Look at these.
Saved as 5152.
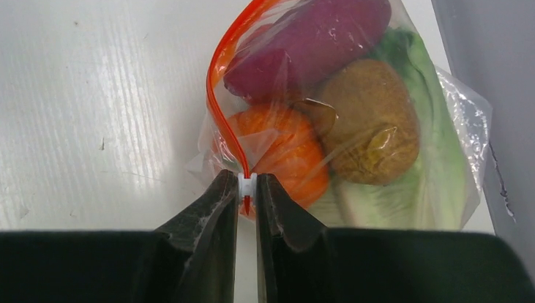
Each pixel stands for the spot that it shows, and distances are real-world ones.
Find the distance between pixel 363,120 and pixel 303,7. 6.8 cm
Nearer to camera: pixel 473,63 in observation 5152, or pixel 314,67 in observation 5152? pixel 314,67 in observation 5152
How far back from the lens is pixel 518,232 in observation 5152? 40.7 cm
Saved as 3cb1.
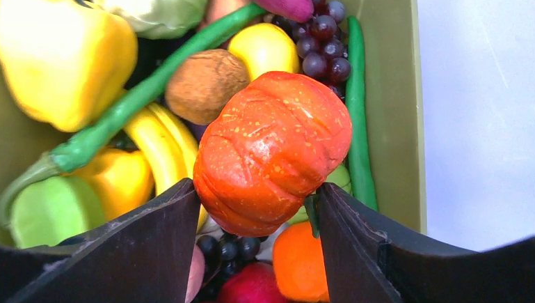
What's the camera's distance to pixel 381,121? 23.1 cm
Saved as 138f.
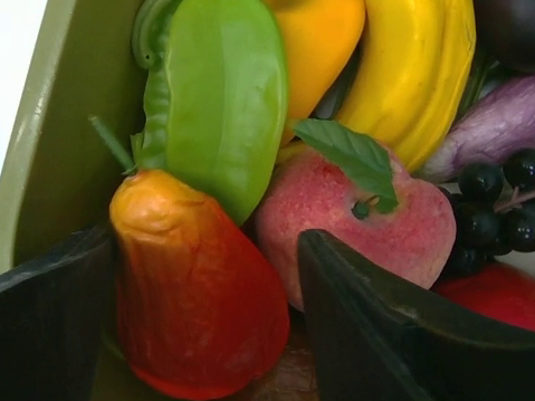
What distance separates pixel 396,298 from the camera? 9.0 cm
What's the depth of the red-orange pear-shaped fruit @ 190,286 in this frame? 13.9 cm
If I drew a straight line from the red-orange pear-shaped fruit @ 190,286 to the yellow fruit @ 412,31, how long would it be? 13.1 cm
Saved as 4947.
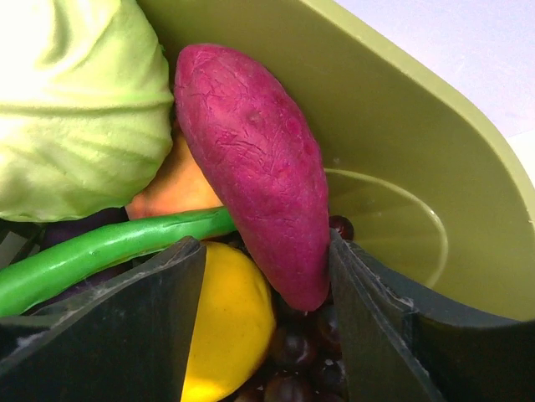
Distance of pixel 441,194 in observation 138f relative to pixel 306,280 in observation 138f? 7.2 cm
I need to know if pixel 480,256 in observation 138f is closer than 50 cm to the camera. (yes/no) yes
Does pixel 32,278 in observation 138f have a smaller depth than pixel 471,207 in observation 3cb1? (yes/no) yes
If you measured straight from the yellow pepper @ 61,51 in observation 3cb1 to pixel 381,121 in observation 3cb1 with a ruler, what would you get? 21.9 cm
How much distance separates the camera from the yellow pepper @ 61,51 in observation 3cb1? 17.1 cm
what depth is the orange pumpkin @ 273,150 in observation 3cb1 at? 11.0 cm
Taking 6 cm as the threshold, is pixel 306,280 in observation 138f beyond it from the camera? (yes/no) yes
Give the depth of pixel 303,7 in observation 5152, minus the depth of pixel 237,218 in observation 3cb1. 4.3 cm
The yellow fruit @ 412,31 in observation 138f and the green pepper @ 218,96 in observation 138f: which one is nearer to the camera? the green pepper
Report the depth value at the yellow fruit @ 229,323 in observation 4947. 15.0 cm
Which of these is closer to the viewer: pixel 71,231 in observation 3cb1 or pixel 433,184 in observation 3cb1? pixel 71,231 in observation 3cb1
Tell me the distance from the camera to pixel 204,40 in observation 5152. 25.6 cm
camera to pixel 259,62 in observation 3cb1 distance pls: 25.0 cm
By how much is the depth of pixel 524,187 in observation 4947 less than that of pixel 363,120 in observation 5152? 2.7 cm
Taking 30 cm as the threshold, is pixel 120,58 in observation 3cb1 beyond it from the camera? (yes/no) no
